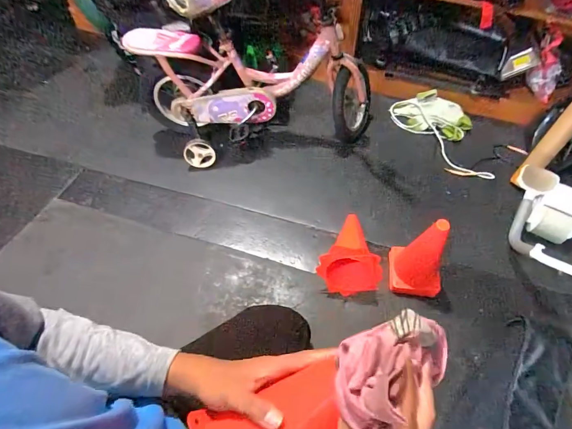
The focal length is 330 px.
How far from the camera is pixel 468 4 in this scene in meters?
1.202

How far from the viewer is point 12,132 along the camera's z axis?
5.232 feet

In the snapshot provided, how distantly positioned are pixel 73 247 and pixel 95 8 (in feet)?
2.932

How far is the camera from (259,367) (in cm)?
38.1

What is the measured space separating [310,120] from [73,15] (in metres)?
1.296

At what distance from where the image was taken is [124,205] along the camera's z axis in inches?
45.57

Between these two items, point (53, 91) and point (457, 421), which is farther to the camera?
point (53, 91)

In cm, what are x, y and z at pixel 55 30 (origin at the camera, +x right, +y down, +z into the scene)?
(-109.8, -88.0, 173.7)

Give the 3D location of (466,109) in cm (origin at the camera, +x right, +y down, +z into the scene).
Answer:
(80.3, -46.3, 141.3)

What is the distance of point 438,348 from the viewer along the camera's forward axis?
35.9 centimetres

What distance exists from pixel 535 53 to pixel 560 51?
8.6 centimetres

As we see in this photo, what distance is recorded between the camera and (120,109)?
146.7 centimetres

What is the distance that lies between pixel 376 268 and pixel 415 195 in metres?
0.387

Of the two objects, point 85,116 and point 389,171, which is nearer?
point 389,171

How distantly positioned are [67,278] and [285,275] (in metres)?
0.604

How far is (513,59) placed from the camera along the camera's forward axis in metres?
1.253

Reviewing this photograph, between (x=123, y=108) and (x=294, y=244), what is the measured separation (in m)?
0.973

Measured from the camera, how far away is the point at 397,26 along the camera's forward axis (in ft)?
4.504

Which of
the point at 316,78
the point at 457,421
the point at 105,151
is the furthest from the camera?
the point at 105,151

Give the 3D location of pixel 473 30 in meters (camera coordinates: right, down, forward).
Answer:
(0.744, -0.725, 1.268)

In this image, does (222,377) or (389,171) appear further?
(389,171)

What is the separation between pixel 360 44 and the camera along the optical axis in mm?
1505

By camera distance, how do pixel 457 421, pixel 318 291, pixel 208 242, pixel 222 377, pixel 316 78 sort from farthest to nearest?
pixel 316 78
pixel 208 242
pixel 318 291
pixel 457 421
pixel 222 377
